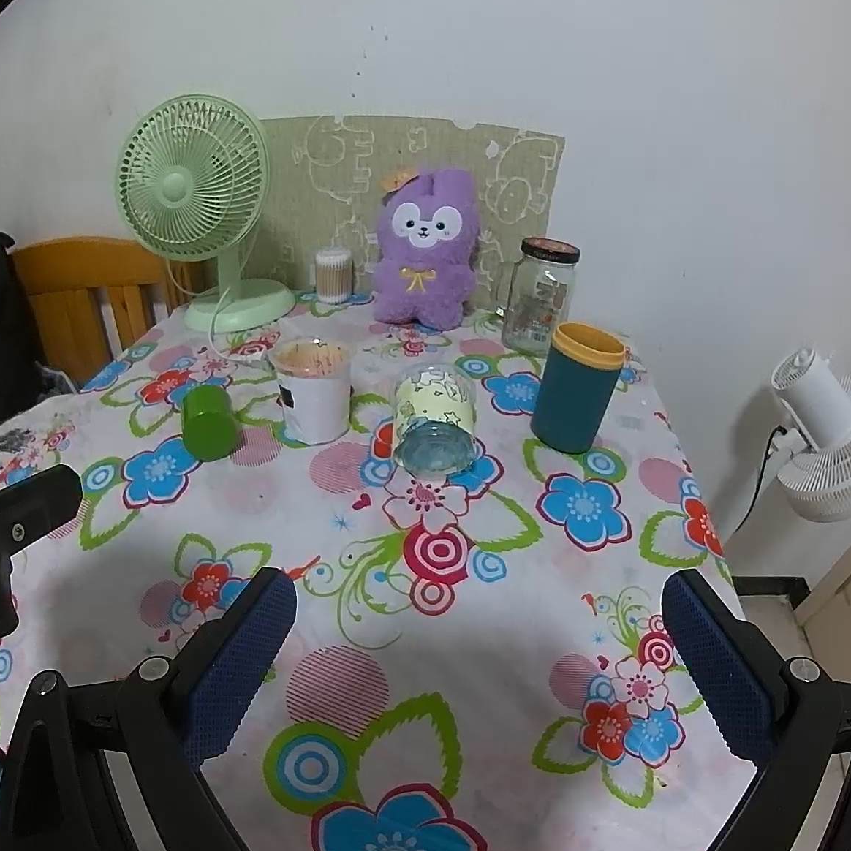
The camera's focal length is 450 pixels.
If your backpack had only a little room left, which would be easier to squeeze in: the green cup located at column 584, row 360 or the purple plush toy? the green cup
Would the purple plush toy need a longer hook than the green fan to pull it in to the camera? yes
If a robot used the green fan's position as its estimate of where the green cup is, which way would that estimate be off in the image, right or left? left
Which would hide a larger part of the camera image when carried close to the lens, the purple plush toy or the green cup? the purple plush toy
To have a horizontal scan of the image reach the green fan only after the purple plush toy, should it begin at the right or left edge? right
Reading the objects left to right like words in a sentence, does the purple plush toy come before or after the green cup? before
